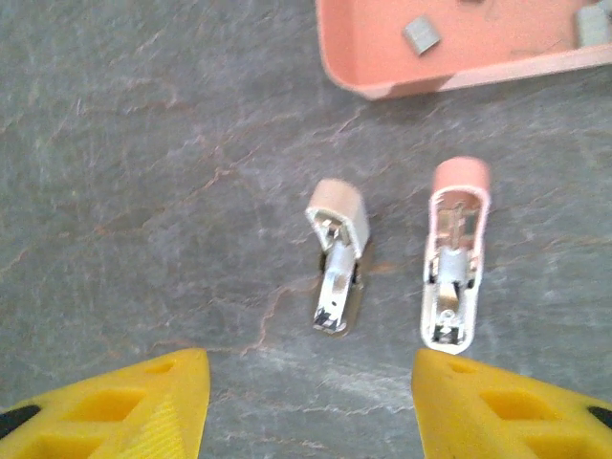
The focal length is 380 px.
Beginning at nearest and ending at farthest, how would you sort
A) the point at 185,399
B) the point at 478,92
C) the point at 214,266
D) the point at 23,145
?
the point at 185,399, the point at 478,92, the point at 214,266, the point at 23,145

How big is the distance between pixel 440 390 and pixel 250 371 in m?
0.207

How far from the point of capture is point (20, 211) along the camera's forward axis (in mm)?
341

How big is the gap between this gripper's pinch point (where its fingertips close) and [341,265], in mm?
120

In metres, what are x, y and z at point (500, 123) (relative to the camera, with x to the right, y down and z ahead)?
(0.102, -0.055, 0.199)

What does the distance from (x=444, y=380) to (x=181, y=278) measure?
0.782 feet

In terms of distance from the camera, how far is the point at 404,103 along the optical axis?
21.7 centimetres

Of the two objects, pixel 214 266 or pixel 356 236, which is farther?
pixel 214 266

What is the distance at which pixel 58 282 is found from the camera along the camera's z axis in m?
0.326

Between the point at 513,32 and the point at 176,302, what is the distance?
27.5 centimetres

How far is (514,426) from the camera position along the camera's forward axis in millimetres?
58

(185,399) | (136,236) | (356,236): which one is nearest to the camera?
(185,399)

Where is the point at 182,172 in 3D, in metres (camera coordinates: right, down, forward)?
(-0.094, -0.040, 0.274)

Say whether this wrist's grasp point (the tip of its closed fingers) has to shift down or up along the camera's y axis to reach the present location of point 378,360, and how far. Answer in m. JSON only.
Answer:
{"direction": "down", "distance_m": 0.046}

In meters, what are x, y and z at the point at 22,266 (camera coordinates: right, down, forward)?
(-0.267, 0.037, 0.343)

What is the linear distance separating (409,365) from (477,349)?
3.9 centimetres

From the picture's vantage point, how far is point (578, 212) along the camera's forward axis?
0.616ft

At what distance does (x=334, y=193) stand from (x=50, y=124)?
0.298 m

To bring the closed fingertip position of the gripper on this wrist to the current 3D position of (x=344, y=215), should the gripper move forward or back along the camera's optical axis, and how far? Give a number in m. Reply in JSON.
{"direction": "forward", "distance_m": 0.066}

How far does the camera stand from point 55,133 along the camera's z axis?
32.1cm

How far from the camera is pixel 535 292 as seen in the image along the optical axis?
196 mm

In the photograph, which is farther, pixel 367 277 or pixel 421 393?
pixel 367 277

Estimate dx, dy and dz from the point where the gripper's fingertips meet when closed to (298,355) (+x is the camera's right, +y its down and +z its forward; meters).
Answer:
(-0.008, 0.050, 0.152)

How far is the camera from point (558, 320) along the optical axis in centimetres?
19.2

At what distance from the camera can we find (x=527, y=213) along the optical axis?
196 millimetres

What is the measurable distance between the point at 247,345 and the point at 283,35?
209 mm

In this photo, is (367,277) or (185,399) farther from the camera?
(367,277)
